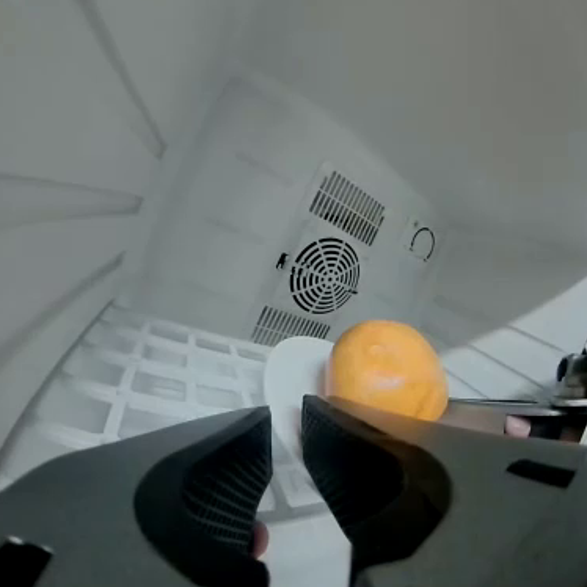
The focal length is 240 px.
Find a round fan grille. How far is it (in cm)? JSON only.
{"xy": [325, 270], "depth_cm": 22.8}
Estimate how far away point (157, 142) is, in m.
0.115
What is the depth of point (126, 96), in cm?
5.8
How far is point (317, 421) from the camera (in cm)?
9.5
